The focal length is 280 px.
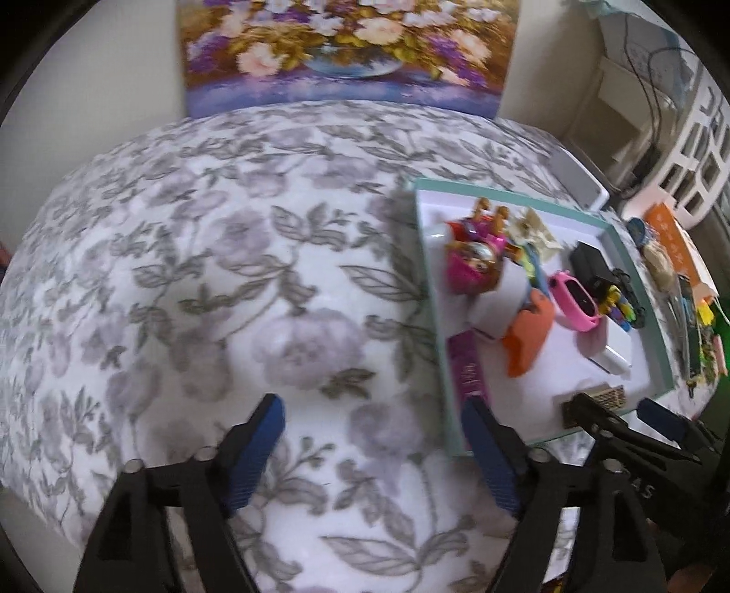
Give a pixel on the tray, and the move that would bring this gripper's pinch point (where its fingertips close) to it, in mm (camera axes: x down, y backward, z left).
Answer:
(429,274), offset (-67, -57, -41)

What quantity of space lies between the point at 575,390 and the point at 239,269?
0.991 ft

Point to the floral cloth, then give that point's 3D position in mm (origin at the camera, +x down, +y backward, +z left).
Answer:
(205, 274), at (-40, -209, 140)

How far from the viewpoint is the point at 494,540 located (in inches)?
5.33

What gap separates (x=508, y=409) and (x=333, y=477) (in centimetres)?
13.0

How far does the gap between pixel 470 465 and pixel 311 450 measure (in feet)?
0.345

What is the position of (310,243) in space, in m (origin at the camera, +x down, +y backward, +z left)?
(-0.066, -0.229, 0.050)

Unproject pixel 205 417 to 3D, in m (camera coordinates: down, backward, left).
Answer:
(0.066, -0.160, 0.112)

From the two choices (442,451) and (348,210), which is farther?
(348,210)

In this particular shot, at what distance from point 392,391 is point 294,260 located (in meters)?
0.129

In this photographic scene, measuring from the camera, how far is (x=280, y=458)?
155 mm

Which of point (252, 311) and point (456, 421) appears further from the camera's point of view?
point (252, 311)

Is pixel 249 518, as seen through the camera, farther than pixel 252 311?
No

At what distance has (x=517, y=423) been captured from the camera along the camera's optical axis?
174 millimetres

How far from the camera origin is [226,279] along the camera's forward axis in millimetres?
208

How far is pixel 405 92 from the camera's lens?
37.2 centimetres

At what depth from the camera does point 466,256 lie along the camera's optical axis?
0.629ft

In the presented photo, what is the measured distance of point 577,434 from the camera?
17.2 cm

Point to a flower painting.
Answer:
(347, 50)

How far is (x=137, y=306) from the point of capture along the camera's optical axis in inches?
7.44
